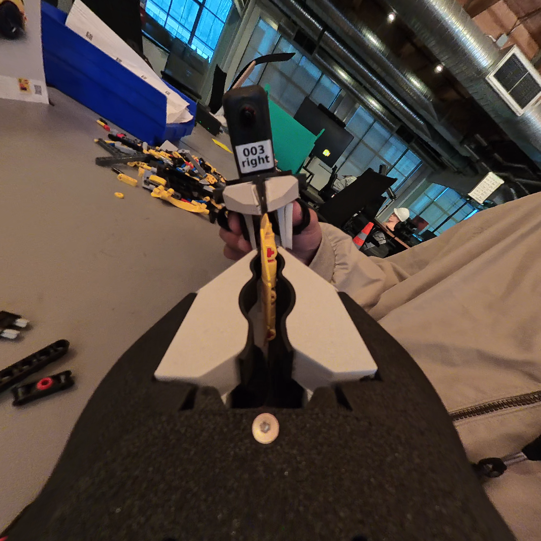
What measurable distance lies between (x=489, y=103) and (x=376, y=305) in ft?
14.22

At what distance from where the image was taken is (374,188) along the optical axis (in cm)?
125.1

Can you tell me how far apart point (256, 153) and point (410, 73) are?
5416 mm

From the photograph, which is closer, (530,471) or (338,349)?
(338,349)

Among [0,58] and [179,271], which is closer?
[179,271]

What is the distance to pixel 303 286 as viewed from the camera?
0.10m

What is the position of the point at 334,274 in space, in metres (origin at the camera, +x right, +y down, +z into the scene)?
(0.095, 0.006, 0.336)

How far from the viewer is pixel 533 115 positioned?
2.79 meters

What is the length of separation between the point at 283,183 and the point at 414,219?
5.77 meters

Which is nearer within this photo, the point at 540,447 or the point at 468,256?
the point at 540,447

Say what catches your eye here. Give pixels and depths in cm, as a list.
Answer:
- grey table (88, 263): 19.7 cm
- thin yellow building-toy beam (268, 272): 11.4 cm
- beige sleeve (439, 292): 27.3 cm
- blue bin (102, 79): 41.2 cm

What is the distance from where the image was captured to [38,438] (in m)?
0.11

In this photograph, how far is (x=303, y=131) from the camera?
1.28 metres

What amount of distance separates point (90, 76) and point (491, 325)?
0.70 m

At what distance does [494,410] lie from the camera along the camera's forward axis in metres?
0.19

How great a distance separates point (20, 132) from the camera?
273 mm

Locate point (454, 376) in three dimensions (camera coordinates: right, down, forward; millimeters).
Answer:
(178, 103, 220)

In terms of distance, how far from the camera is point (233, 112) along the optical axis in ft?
0.73
